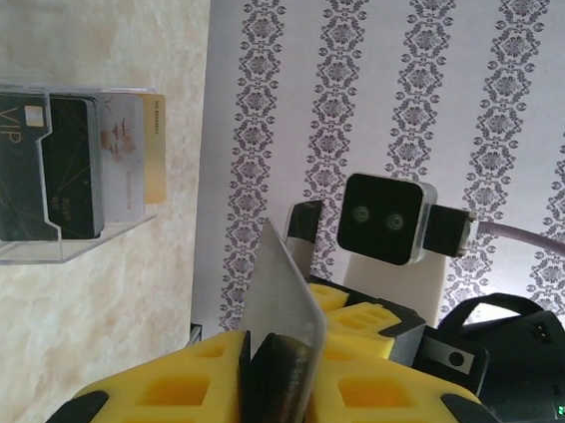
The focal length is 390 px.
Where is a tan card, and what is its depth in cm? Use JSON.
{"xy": [153, 101], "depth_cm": 29.1}
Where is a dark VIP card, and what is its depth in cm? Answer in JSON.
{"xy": [13, 118], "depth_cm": 21.3}
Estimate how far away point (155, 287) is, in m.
0.510
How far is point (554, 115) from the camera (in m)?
0.609
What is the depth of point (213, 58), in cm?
67.0
